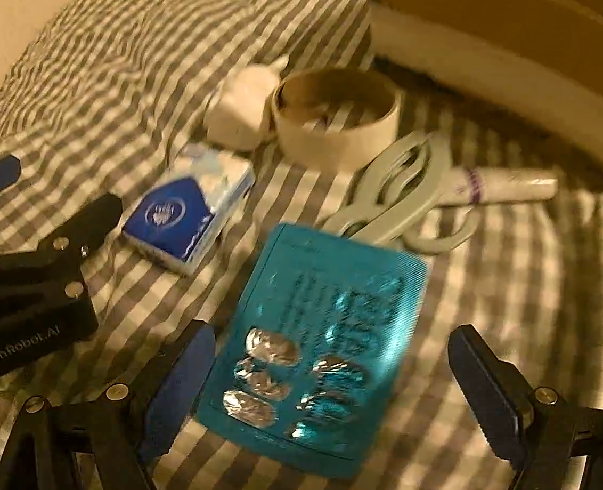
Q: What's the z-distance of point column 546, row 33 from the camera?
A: 11.1 cm
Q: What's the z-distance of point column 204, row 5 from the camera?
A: 26.0 cm
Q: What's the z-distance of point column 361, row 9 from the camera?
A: 28.9 cm
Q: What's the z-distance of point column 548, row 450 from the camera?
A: 4.5 cm
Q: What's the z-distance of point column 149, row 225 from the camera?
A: 17.0 cm
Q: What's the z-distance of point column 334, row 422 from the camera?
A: 10.9 cm
